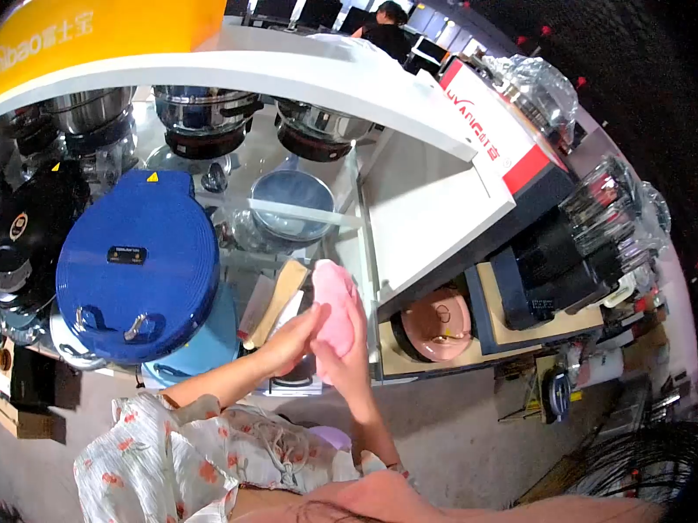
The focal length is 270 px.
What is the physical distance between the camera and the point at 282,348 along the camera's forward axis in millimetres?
324

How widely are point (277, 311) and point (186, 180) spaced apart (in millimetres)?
334

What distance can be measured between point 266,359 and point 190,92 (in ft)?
1.971

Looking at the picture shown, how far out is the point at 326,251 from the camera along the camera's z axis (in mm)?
1113

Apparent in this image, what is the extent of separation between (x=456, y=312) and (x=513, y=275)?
1.573 ft

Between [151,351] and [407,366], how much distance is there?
0.863 m

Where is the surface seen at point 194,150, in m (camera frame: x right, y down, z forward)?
(-0.415, -0.311, 0.602)

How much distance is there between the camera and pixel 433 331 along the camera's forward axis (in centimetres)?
87.8

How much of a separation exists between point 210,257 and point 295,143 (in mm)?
497

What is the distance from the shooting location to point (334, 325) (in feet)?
1.128

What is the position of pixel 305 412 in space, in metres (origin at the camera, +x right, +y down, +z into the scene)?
(-0.210, 0.759, 1.186)

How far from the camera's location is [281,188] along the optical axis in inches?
38.84

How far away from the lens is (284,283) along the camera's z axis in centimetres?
54.8

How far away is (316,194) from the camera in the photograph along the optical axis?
1.020 meters

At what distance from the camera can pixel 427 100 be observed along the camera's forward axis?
410 millimetres

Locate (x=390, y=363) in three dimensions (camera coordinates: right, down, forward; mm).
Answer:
(156, 373, 927)

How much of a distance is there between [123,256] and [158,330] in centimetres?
14.4

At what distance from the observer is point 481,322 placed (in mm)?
520
